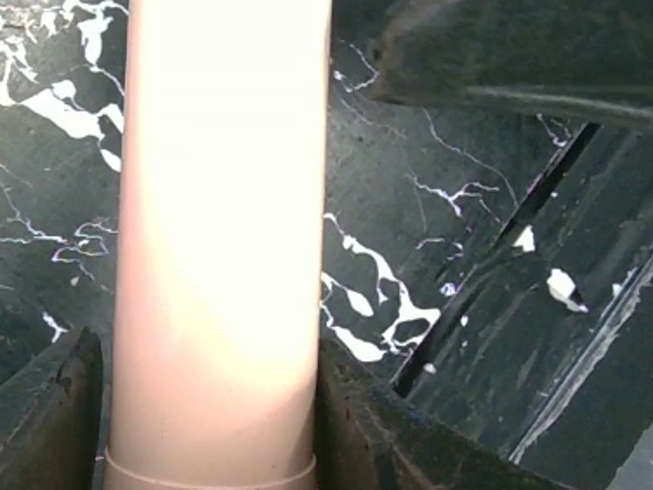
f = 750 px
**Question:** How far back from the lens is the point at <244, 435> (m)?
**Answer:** About 0.109m.

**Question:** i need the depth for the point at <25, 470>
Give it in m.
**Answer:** About 0.083m.

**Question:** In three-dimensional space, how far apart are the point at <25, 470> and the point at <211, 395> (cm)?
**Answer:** About 3.1cm.

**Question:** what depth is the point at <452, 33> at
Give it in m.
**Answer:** About 0.106m.

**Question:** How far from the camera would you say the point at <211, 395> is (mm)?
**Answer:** About 108mm.

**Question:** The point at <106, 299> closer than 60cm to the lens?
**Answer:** Yep.

